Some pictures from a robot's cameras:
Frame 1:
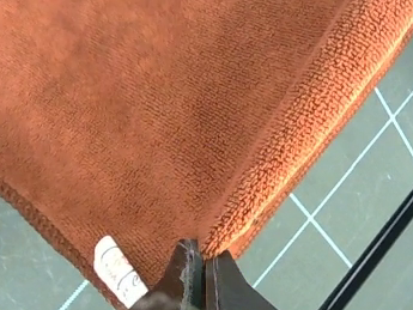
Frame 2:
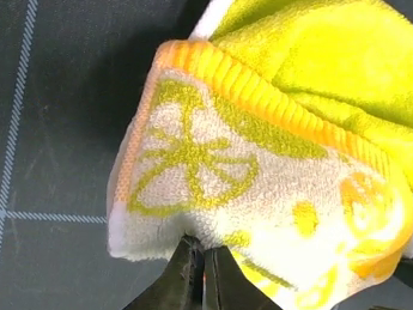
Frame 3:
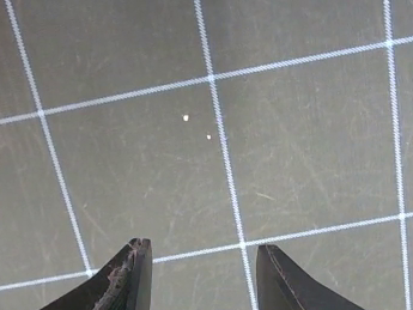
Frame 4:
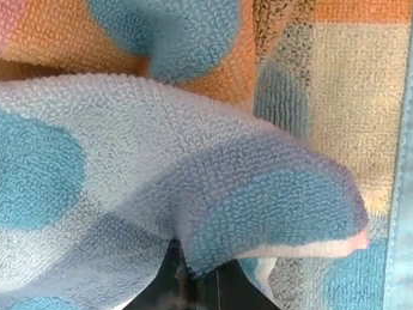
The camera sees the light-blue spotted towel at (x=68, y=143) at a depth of 5.4 inches.
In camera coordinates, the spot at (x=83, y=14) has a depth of 5.2 inches.
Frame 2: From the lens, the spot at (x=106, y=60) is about 7.5 inches away.
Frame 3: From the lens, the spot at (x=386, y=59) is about 10.8 inches away.
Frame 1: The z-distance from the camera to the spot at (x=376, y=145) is 15.1 inches.
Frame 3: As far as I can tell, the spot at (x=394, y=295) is 12.3 inches from the camera.
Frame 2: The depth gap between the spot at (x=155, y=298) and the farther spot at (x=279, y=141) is 2.6 inches.
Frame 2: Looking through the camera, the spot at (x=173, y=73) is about 6.3 inches away.
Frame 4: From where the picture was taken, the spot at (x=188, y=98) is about 5.1 inches away.
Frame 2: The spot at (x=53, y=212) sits 7.9 inches from the camera.
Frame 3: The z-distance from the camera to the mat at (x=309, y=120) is 11.2 inches.
